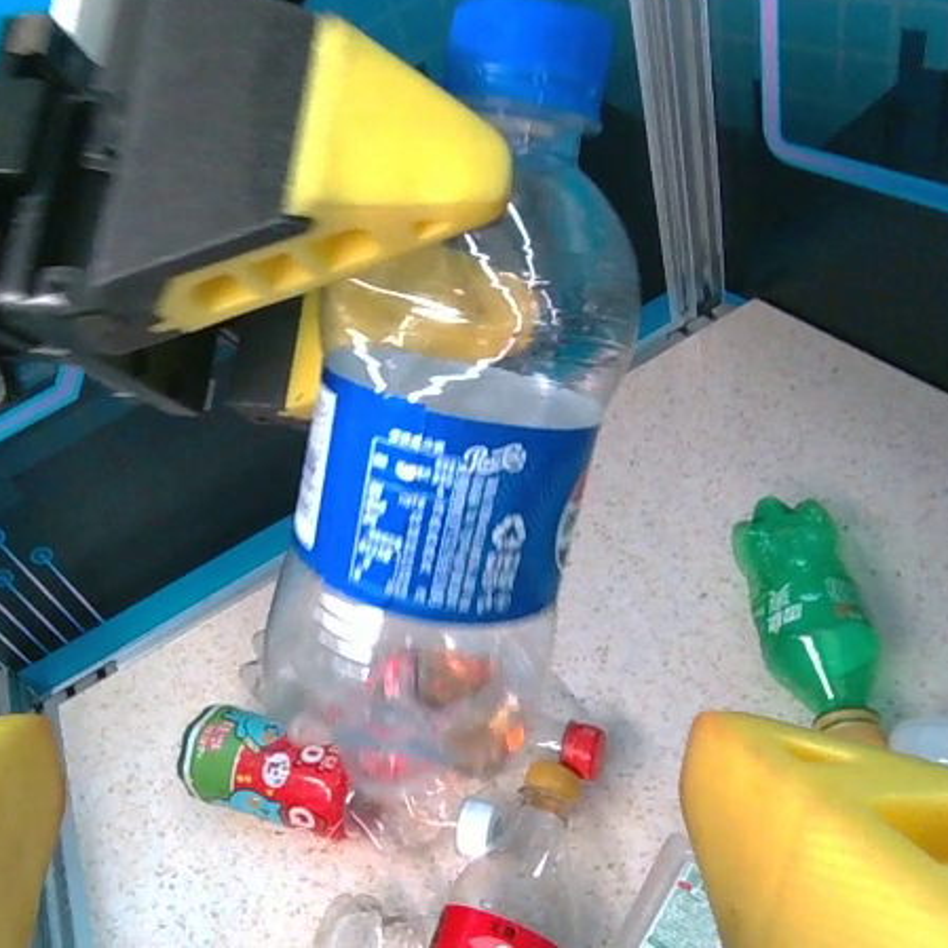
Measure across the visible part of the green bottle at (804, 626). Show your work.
Physical size ≈ 5.6 cm
Endpoints: (760, 644), (860, 605)
Size in the image = √((860 - 760)² + (644 - 605)²) = 107 px
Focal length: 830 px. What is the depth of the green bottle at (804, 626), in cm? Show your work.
Distance = focal length × physical size / size in the image = 830 × 5.6 / 107 = 43.4 cm
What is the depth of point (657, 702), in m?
0.51
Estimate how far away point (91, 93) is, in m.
0.15
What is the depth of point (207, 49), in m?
0.13
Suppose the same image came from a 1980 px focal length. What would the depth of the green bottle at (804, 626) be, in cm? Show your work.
Distance = focal length × physical size / size in the image = 1980 × 5.6 / 107 = 103.6 cm
